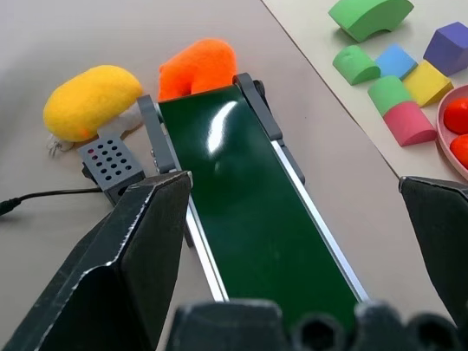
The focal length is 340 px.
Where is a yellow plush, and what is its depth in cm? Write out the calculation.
Location: (99, 94)
Opposite edges: (51, 132), (125, 70)
Apparent size = sqrt((125 - 51)^2 + (132 - 70)^2) = 97 px
True size ≈ 9.8 cm
Distance from the camera = focal length * true size / apparent size = 340 * 9.8 / 97 = 34.4 cm
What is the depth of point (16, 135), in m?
0.356
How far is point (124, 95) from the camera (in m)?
0.360
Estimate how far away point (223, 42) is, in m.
0.406
